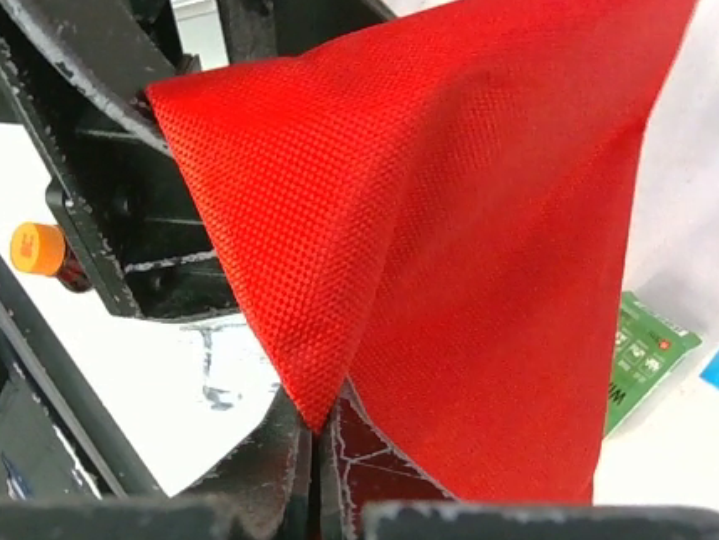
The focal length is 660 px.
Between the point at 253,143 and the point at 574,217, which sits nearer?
the point at 253,143

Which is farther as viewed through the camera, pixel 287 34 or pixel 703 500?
pixel 703 500

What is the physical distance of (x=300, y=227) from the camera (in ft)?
0.371

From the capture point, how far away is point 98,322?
1.481 feet

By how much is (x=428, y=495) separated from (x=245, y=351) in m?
0.293

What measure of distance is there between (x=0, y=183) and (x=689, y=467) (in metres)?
0.525

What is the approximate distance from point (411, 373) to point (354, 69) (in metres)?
0.069

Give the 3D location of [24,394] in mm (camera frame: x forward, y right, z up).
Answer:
(483, -257, -95)

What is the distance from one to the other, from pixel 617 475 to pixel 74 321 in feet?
1.218

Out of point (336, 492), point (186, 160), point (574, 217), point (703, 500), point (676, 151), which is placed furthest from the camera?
point (676, 151)

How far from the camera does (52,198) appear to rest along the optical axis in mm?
136

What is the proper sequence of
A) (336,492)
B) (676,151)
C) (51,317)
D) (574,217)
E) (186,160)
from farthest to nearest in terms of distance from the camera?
(51,317)
(676,151)
(574,217)
(186,160)
(336,492)

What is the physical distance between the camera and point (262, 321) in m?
0.108

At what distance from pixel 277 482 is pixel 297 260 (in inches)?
1.64

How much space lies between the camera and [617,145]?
189 mm

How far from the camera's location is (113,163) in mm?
142

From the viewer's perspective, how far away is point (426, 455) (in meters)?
0.158

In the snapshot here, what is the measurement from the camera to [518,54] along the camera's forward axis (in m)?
0.149

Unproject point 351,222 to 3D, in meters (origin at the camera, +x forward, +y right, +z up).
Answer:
(0.117, -0.002, 0.008)

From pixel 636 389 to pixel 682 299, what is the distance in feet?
0.146

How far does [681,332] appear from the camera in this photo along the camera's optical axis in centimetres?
26.0

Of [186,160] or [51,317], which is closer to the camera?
[186,160]

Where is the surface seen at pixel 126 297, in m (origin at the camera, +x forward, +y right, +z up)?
(0.159, -0.058, -0.007)
